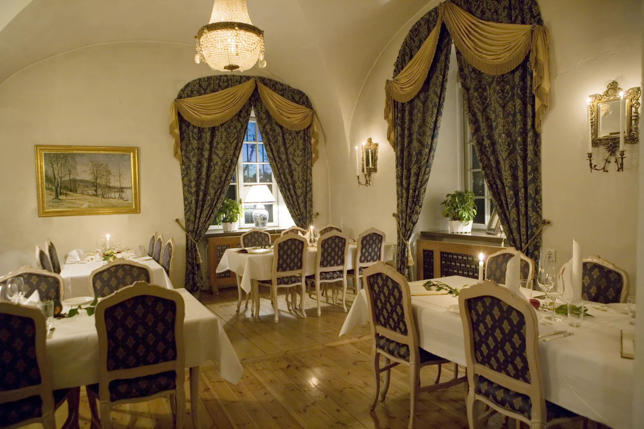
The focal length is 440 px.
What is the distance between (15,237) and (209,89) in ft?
11.3

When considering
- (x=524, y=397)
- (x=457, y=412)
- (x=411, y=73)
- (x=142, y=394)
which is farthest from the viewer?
(x=411, y=73)

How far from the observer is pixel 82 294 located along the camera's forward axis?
4371mm

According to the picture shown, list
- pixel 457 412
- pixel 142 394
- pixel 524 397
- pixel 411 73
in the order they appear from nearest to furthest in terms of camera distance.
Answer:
pixel 524 397, pixel 142 394, pixel 457 412, pixel 411 73

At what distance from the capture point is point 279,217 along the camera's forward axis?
8094 millimetres

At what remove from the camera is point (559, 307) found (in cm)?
255

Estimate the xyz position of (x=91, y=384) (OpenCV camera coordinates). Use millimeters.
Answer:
(-1231, 906, 2373)

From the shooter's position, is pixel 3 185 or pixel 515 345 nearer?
pixel 515 345

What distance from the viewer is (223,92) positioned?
7.08m

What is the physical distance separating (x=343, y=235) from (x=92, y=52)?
4.42 meters

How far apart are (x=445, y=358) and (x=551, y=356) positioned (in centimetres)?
78

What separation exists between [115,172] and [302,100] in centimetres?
322

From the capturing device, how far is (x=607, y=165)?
3627mm

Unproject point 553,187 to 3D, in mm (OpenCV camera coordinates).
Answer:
(2136, -252, 4109)

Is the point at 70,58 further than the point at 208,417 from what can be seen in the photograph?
Yes

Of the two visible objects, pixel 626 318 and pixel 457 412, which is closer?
pixel 626 318

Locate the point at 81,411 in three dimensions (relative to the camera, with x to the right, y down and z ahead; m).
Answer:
(-1.69, 1.39, 3.13)

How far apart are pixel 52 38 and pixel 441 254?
5575mm

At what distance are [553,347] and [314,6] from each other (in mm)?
4711

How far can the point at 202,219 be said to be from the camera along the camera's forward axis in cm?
698

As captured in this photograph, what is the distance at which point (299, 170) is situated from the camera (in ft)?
25.4

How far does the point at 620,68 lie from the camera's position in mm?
3539

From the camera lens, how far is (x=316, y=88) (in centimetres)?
712
